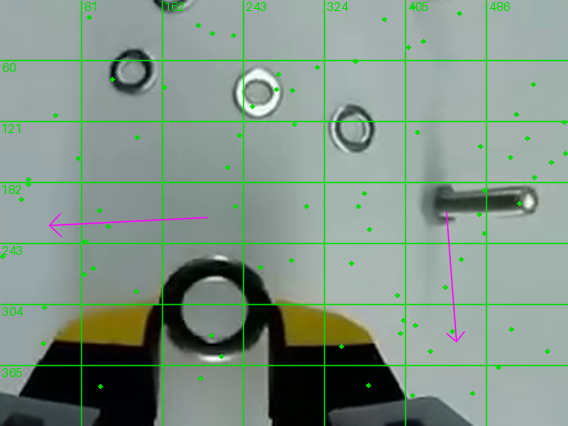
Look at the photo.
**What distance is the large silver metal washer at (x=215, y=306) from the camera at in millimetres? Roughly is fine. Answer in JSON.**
{"answer_mm": 157}

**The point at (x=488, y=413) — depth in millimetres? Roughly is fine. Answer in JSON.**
{"answer_mm": 179}

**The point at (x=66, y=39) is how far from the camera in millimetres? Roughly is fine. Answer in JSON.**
{"answer_mm": 145}

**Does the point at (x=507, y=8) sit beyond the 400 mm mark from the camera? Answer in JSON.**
{"answer": false}

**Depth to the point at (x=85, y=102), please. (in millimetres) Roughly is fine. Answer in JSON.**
{"answer_mm": 148}

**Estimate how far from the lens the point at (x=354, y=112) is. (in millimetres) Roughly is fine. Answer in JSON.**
{"answer_mm": 163}

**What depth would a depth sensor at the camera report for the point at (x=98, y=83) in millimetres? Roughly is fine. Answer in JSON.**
{"answer_mm": 148}

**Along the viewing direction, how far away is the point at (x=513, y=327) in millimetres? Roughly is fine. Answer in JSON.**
{"answer_mm": 178}

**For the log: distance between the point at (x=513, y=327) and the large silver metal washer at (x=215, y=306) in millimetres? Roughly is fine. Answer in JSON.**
{"answer_mm": 147}

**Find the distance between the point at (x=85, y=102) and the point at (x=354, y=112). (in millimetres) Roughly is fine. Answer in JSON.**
{"answer_mm": 112}

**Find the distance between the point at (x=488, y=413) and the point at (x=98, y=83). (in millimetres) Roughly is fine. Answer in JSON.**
{"answer_mm": 250}

